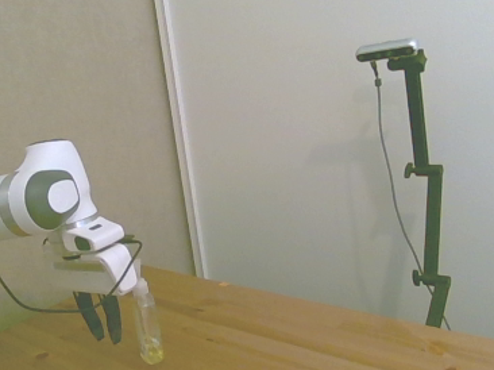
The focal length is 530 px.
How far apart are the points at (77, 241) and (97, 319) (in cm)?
18.2
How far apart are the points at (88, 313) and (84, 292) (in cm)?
3.9
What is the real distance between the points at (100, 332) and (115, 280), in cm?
16.8
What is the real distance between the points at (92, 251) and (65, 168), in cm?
13.4
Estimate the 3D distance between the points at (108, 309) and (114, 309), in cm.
1.0
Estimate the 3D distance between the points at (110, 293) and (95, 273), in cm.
4.3
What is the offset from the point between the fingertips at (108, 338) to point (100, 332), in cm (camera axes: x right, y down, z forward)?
-1.8, -0.5, 1.6
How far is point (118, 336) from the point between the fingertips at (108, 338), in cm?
3.4
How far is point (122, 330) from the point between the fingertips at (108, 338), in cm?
3.8
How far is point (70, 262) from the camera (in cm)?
88.4
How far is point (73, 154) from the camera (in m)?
0.831
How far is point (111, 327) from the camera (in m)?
0.881
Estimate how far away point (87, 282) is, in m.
0.869
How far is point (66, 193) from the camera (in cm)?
77.4
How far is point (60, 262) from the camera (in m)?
0.905
